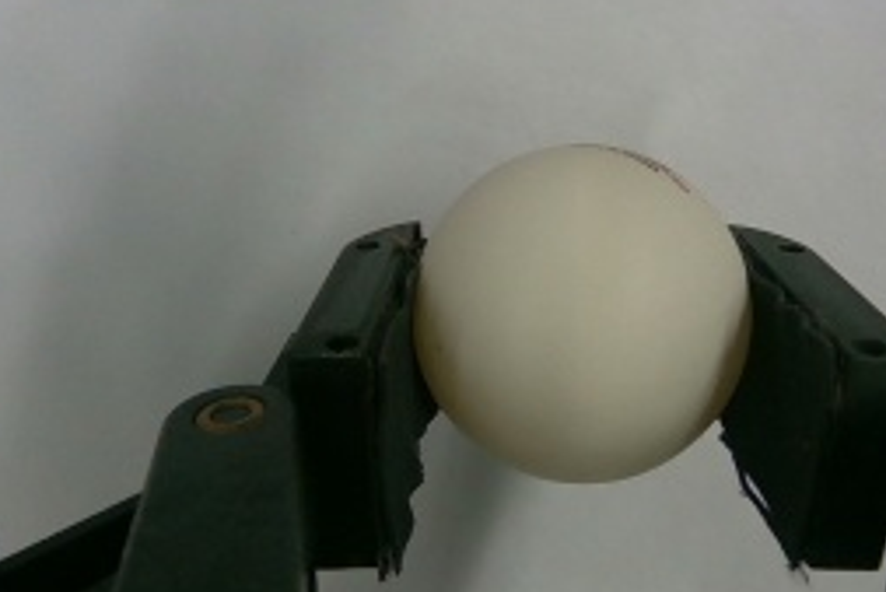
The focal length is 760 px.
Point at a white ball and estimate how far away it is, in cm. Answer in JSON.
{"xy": [579, 310], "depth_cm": 6.9}
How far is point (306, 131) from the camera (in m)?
0.143
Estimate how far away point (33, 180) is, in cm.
13.9
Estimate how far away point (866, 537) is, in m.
0.065
